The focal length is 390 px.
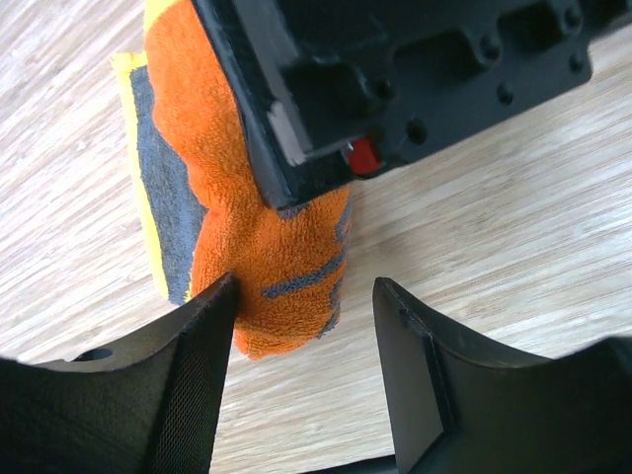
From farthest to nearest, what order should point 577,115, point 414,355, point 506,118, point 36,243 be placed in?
point 36,243, point 577,115, point 414,355, point 506,118

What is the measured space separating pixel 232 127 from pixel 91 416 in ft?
0.303

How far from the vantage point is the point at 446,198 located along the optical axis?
0.151m

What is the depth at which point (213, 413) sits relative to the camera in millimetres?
113

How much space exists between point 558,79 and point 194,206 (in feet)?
0.479

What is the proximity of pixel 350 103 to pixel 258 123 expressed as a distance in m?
0.018

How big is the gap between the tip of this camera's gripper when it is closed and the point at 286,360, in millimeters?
58

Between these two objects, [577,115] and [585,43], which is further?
[577,115]

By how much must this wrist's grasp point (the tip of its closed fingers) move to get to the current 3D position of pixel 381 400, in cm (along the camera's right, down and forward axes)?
(3.3, 5.6, 2.7)

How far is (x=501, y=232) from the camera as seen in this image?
148 millimetres

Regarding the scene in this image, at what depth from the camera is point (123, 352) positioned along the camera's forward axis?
0.080 m

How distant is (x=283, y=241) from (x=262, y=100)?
74mm

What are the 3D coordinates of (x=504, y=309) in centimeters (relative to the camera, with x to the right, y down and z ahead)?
(7.4, 2.8, 15.3)

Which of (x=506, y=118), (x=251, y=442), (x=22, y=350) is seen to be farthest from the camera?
(x=22, y=350)

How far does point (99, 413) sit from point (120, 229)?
6.78 inches

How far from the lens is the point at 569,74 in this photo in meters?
0.070

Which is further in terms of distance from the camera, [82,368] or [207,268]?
[207,268]

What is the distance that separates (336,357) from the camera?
18.0 centimetres

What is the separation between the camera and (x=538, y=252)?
14.5 centimetres

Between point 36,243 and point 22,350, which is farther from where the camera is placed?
point 22,350

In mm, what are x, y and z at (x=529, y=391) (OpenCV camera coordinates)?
(27, 19, 48)

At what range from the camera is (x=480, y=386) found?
0.192ft

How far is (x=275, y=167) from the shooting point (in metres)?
0.065

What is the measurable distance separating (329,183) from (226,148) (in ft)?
0.218

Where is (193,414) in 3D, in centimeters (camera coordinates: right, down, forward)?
(-3.0, 4.2, 9.2)

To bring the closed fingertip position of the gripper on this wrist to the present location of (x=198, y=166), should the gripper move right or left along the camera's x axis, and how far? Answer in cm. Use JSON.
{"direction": "left", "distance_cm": 3.6}

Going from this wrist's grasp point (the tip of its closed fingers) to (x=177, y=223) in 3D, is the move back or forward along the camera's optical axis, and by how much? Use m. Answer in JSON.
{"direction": "forward", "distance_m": 0.031}
